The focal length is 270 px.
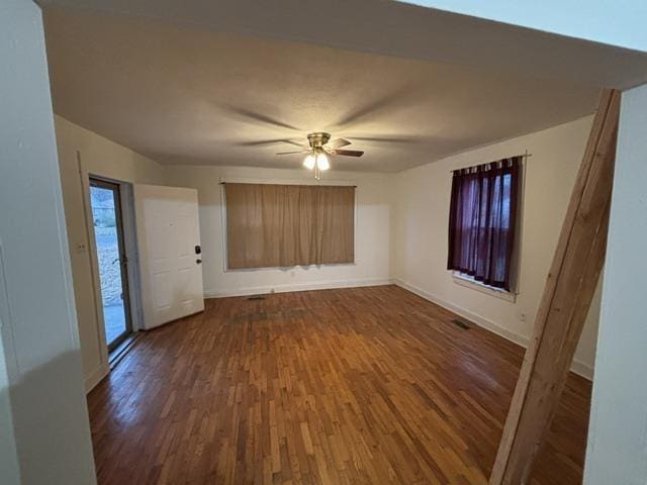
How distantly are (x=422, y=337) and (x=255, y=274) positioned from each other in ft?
10.0

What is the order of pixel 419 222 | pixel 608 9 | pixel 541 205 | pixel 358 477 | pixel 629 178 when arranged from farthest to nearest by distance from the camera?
pixel 419 222 > pixel 541 205 > pixel 358 477 > pixel 629 178 > pixel 608 9

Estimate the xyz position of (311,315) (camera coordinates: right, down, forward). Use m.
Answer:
(-0.17, 1.09, 3.99)

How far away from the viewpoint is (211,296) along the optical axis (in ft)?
15.6

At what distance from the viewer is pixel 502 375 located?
2.48 m

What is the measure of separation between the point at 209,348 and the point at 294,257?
2.34 m

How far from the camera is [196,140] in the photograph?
118 inches

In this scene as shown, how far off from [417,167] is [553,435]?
3.95 m

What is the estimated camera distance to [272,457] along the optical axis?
5.47ft

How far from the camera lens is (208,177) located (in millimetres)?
4594

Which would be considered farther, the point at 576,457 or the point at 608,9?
the point at 576,457

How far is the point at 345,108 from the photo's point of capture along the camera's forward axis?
81.9 inches

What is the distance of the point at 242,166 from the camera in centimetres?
459

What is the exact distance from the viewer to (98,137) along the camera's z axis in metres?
2.68

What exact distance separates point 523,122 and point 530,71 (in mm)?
2304

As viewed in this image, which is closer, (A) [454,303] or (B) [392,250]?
(A) [454,303]

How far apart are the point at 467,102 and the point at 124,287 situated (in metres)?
4.20

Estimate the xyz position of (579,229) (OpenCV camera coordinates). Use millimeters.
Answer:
(1101, -54, 1148)

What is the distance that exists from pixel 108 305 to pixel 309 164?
3138 mm

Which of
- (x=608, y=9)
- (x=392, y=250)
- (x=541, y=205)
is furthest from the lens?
(x=392, y=250)

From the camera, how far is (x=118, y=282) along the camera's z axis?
3.35 metres

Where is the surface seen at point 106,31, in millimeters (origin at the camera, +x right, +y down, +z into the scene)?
(-983, -956, 1212)

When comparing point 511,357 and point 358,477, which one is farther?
point 511,357
